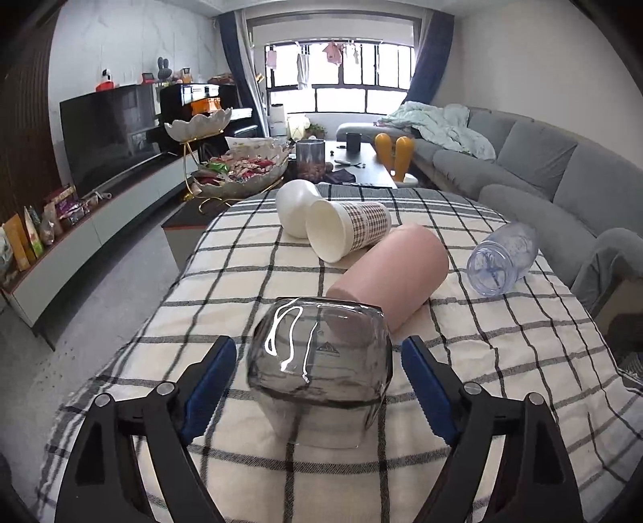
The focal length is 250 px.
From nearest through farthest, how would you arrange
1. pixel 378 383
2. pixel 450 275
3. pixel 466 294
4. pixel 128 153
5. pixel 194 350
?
pixel 378 383
pixel 194 350
pixel 466 294
pixel 450 275
pixel 128 153

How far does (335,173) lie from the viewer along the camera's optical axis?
819 mm

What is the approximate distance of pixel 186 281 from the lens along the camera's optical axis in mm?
271

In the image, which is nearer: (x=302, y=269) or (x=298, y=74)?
(x=302, y=269)

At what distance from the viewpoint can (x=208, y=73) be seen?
2188 mm

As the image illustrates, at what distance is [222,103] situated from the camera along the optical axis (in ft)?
8.46

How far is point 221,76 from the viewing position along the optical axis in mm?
2287

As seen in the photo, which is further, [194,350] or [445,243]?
[445,243]

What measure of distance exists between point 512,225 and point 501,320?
0.417 feet

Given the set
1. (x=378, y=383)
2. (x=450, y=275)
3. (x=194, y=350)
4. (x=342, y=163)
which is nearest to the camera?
(x=378, y=383)

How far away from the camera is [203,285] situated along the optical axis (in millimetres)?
265

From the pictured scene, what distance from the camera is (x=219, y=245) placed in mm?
330

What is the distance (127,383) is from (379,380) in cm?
21.8

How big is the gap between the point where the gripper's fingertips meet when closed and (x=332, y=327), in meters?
0.03

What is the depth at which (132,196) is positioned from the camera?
121.9 cm

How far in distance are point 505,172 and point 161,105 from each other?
2.89 metres

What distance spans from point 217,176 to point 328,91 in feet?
14.54

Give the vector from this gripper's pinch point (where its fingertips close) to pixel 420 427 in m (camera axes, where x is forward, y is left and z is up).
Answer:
(0.010, -0.074, -0.076)

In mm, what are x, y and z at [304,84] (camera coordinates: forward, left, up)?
(3373, 233, 3261)

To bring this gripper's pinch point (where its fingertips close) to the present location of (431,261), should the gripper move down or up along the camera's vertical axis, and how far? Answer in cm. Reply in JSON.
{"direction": "up", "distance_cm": 4.5}

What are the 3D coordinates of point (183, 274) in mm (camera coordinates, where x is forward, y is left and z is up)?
(288, 176, -2)

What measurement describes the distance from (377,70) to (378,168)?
4104 mm

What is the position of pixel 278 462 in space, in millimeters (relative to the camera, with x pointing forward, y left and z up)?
(126, 26, -125)

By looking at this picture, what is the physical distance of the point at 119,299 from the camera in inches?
36.53

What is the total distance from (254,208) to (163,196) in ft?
5.40

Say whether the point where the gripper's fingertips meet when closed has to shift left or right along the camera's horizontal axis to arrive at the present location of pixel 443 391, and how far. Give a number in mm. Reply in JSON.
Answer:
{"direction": "right", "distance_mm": 42}

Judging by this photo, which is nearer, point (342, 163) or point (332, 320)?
point (332, 320)
